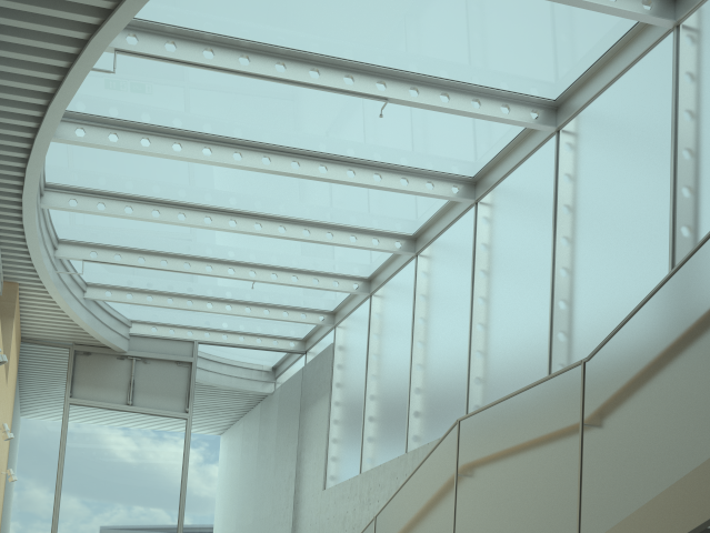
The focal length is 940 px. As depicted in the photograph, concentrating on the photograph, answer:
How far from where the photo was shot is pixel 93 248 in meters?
12.8

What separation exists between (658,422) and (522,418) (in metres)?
1.30

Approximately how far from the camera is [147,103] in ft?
30.9

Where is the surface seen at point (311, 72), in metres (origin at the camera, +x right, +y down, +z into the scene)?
(-0.37, -1.60, 8.90)

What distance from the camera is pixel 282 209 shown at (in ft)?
38.3

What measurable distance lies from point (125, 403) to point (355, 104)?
817 centimetres

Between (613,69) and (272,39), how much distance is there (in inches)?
112

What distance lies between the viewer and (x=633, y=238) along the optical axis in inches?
303

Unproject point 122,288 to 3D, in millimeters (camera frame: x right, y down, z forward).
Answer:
(-3449, 339, 14466)

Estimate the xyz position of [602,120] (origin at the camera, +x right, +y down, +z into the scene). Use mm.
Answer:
(2098, -1178, 8608)

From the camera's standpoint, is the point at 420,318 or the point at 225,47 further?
the point at 420,318

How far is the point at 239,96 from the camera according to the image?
30.4ft

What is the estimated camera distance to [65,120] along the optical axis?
9627 mm

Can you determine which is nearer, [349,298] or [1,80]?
[1,80]

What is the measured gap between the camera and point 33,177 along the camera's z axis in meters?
9.59

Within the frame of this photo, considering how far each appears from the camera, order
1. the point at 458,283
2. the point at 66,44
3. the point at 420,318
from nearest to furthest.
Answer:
the point at 66,44 → the point at 458,283 → the point at 420,318

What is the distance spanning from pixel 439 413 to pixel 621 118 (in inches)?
152

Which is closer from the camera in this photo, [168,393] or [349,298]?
[349,298]

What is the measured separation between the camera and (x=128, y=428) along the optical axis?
15482mm

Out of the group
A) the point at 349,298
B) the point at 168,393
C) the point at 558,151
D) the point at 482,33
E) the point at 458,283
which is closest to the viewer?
the point at 482,33

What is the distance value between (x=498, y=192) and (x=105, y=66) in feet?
13.3

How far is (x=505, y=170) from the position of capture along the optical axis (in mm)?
10274

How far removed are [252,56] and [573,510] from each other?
17.0 ft
